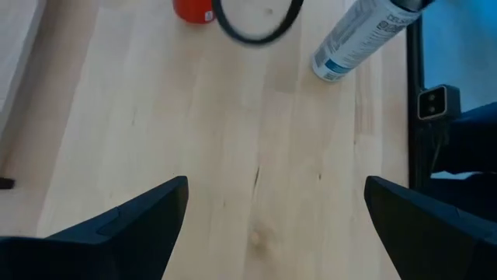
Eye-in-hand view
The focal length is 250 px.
Query: After turning the image 90 degrees counterclockwise, is the red can near (203, 15) below or above the white can near (375, 19)?
Result: Below.
Query: Suppose the image were accidentally flipped left-to-right. On which side of centre would the white can near (375, 19) then be, left or right?
Result: Left.
